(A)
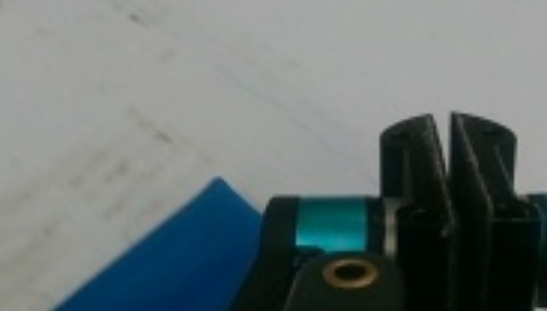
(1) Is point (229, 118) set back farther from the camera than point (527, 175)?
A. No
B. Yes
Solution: B
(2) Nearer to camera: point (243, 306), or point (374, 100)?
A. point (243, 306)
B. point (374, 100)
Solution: A
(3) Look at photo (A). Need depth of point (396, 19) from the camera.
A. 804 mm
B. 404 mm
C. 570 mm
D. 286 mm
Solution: D
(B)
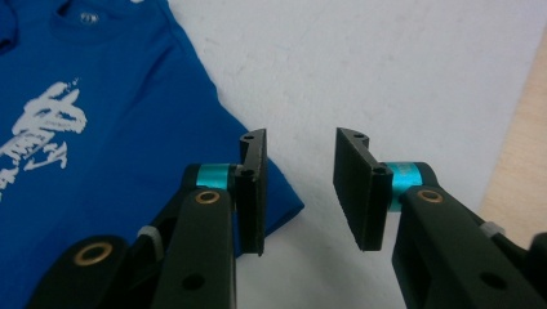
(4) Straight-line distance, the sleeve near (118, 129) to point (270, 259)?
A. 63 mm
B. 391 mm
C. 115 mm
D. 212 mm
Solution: C
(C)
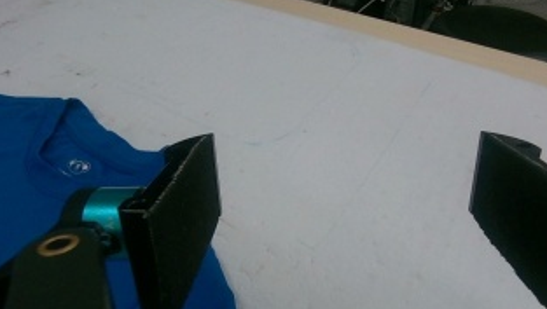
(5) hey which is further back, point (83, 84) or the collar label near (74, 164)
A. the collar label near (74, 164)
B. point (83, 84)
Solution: B
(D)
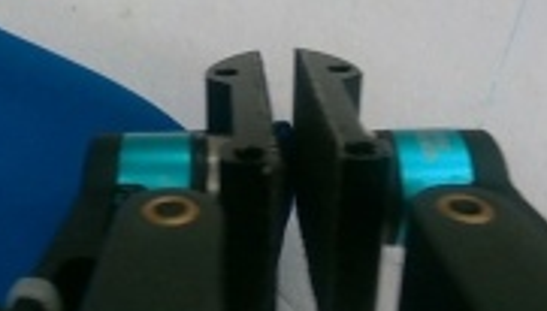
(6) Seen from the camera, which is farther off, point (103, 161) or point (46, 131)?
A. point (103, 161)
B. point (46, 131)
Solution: B
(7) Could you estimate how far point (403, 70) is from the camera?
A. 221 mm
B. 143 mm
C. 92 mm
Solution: B
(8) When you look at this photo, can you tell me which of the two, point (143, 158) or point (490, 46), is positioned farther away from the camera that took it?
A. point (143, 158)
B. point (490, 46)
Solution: B
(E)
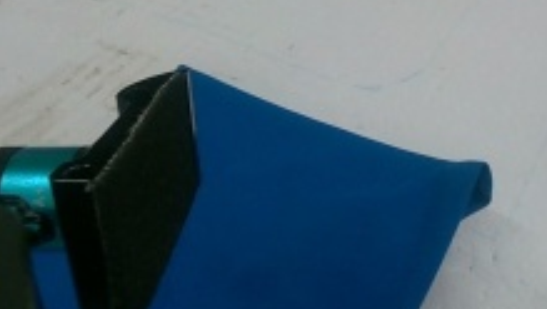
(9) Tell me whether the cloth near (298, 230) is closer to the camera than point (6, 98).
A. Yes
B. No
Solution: A
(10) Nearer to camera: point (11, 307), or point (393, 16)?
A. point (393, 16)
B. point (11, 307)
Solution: B
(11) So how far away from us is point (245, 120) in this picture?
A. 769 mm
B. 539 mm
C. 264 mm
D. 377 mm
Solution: C
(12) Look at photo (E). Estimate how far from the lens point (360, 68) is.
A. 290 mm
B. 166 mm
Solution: A
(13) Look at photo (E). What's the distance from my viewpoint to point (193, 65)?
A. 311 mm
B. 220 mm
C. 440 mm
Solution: A
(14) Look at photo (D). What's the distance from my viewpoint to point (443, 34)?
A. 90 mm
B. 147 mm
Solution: B
